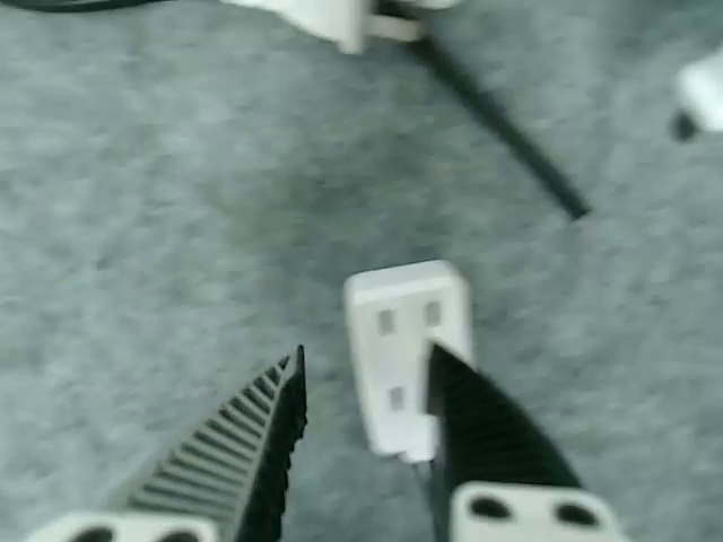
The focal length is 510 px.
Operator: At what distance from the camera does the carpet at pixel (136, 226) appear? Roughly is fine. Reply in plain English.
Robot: The carpet at pixel (136, 226) sits 13 cm from the camera.
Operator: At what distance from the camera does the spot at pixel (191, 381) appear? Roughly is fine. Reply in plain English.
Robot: The spot at pixel (191, 381) sits 15 cm from the camera.
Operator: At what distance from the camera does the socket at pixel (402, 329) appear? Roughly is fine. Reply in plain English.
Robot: The socket at pixel (402, 329) sits 13 cm from the camera.
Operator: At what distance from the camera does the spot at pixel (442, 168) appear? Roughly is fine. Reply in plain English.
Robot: The spot at pixel (442, 168) sits 13 cm from the camera.
